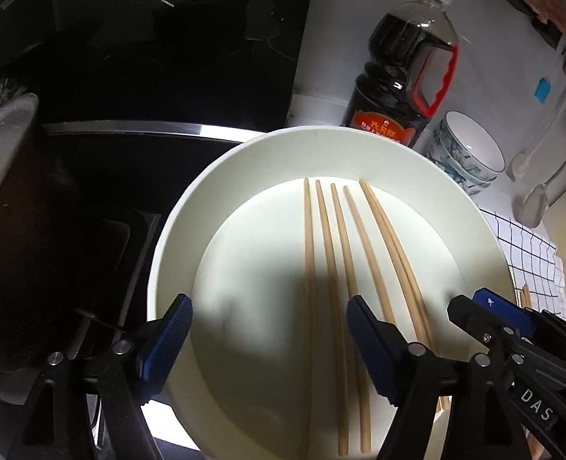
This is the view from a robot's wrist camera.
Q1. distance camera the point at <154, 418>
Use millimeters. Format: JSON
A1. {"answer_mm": 125}

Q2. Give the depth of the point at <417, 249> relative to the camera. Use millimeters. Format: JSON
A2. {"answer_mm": 225}

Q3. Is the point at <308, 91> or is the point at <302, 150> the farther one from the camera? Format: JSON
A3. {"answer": "point at <308, 91>"}

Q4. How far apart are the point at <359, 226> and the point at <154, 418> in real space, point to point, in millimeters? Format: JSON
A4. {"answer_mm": 236}

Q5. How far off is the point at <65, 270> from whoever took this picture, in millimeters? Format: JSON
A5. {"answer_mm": 106}

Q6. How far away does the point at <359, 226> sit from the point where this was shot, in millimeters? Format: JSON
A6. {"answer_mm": 226}

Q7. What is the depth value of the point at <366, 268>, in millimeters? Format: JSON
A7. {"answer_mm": 205}

